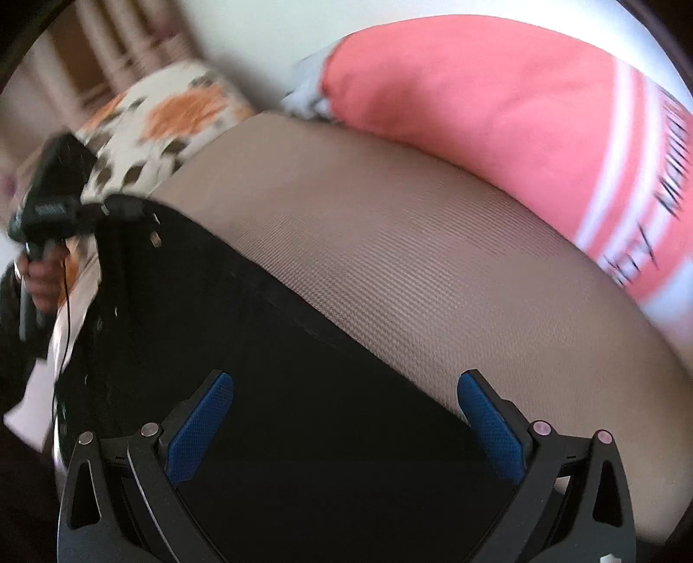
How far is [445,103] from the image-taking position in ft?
0.52

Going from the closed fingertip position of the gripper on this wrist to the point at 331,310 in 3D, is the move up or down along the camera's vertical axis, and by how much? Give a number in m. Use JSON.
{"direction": "up", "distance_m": 0.026}

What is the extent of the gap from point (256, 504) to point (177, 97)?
0.70 meters

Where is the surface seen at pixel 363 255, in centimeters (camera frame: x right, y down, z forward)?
(1.3, -2.8, 18.7)

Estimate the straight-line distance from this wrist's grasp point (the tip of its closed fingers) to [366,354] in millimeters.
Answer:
26

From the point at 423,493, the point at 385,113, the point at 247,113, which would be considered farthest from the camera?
the point at 247,113

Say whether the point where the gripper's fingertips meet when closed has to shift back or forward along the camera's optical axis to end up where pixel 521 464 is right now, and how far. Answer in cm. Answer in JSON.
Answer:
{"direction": "back", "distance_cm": 7.7}

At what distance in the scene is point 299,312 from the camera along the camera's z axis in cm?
17.5

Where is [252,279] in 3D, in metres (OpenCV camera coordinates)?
(-0.070, -0.012, 0.195)

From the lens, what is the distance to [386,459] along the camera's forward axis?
12.1 cm

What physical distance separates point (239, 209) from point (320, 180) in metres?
0.09

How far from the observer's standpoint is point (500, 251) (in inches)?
6.37

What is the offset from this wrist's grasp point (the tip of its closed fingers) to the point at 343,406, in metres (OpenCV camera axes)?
(-0.002, 0.027, 0.012)

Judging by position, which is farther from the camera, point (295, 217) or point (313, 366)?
point (295, 217)

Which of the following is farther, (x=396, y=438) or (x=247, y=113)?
(x=247, y=113)

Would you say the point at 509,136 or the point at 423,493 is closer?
the point at 423,493

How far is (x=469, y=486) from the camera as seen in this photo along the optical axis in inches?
4.02

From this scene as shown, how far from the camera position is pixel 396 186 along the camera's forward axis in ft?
0.70

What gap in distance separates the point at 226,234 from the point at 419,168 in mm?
194

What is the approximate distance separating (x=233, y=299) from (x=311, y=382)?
0.09 m

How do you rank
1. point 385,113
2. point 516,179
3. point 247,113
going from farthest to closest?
point 247,113 > point 385,113 > point 516,179

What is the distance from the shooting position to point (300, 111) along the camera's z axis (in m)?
0.33

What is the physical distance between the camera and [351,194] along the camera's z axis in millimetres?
221

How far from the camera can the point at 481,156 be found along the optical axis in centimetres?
17.0

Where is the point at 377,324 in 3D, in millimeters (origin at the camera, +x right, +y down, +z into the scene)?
(20, 18, 160)

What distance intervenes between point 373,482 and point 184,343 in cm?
17.3

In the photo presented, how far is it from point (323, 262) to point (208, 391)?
12.7cm
